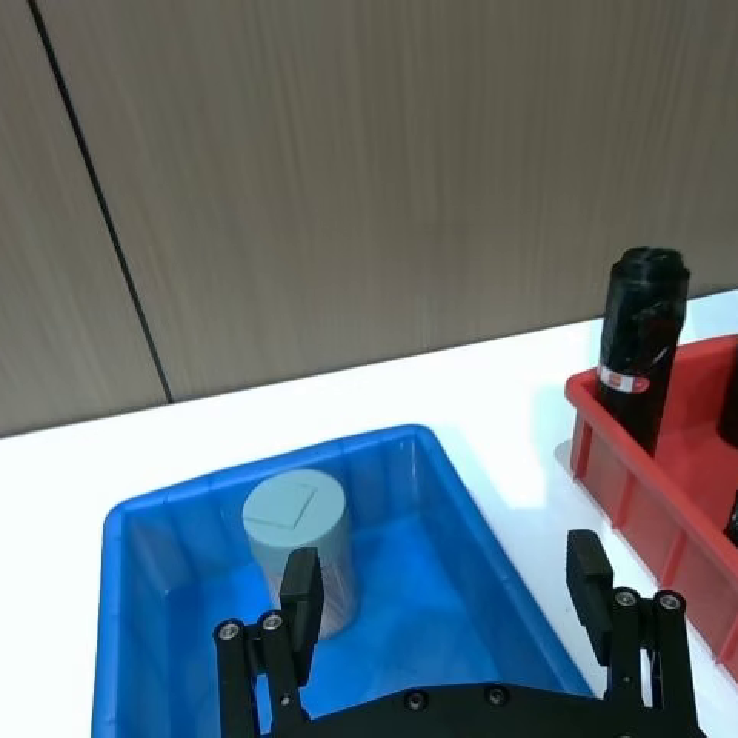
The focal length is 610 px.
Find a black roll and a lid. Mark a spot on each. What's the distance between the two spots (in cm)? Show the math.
Black roll: at (651, 277), depth ≈ 32.0 cm
Lid: at (295, 508), depth ≈ 29.0 cm
Gap in the image plane ≈ 21.5 cm
Depth gap = 32.0 − 29.0 = 3.0 cm
Total distance = √(gap in the image plane² + depth gap²) = √(21.5² + 3.0²) = 21.7 cm
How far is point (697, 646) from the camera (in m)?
0.318
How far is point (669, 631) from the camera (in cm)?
15.1
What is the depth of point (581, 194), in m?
0.523
